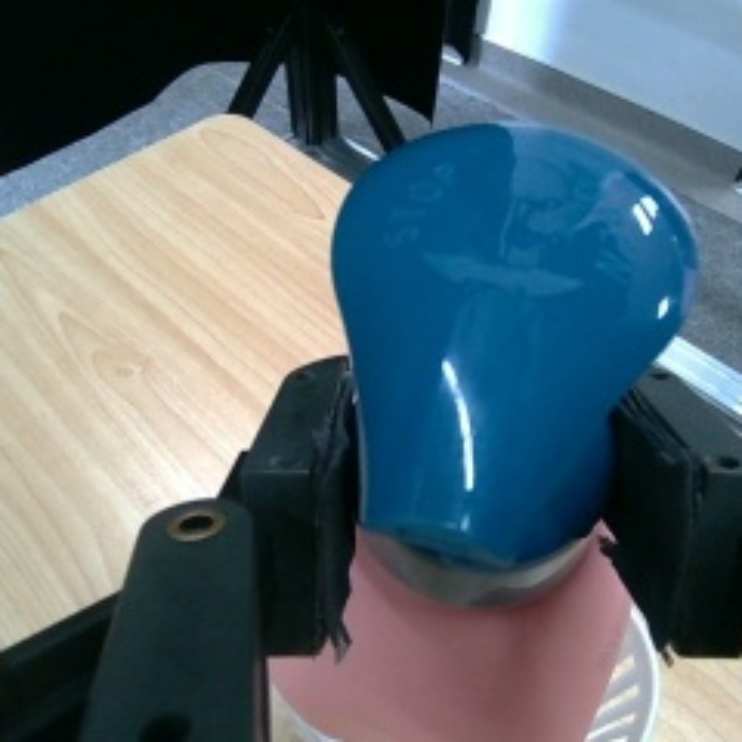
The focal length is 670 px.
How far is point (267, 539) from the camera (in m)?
0.075
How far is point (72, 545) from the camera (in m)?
0.307
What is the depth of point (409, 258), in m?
0.077
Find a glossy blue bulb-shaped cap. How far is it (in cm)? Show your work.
Location: (514, 248)
Endpoints: (401, 543), (565, 133)
Size in the image = √((565 − 401)² + (543 − 133)²) = 442 px
Physical size ≈ 5.4 cm
Distance from the camera = focal length × physical size / size in the image = 670 × 5.4 / 442 = 8.2 cm
